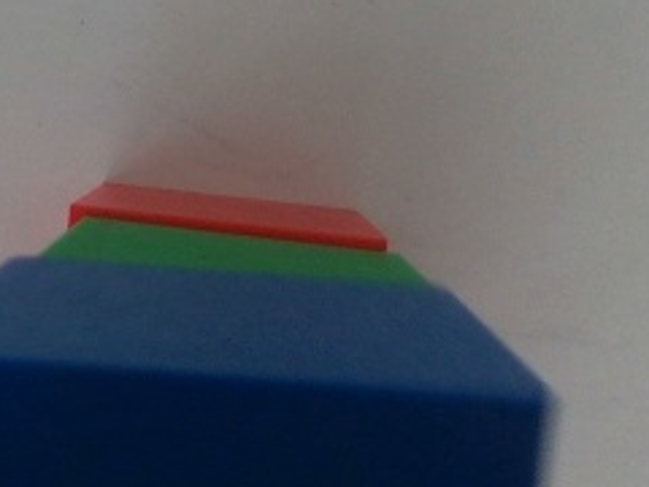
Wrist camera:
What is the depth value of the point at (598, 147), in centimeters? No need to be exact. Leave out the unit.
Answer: 24
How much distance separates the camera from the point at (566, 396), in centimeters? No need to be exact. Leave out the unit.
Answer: 25
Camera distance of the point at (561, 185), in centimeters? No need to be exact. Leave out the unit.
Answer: 24
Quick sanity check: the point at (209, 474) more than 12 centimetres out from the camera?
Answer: no
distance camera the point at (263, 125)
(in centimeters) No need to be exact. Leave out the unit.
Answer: 23
